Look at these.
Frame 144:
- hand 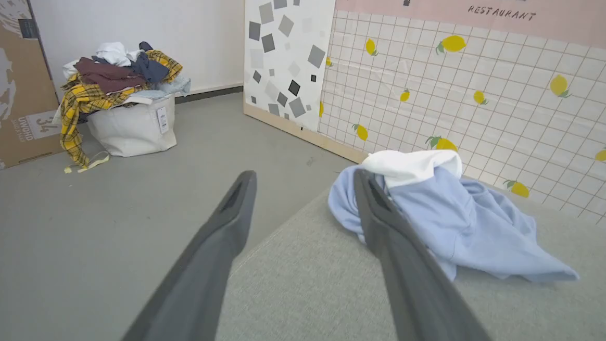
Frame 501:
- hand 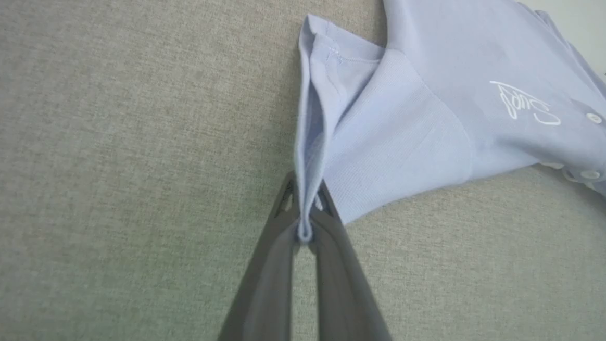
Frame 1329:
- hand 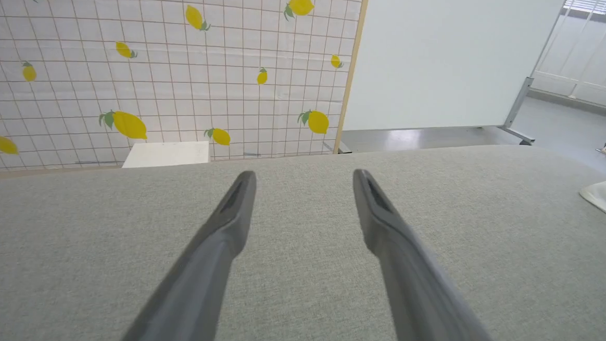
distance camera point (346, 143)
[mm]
1246
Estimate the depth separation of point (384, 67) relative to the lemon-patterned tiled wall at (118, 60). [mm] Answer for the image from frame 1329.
435
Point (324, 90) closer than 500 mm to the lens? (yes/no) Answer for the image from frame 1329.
no
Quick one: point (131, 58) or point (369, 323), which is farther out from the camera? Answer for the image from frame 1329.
point (131, 58)
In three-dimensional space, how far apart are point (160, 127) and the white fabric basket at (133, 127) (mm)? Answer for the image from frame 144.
105
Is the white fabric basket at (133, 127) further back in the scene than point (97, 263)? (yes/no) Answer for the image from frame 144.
yes
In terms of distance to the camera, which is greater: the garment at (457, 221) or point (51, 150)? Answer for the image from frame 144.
point (51, 150)
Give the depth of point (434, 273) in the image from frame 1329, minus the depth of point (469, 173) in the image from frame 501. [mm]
-109
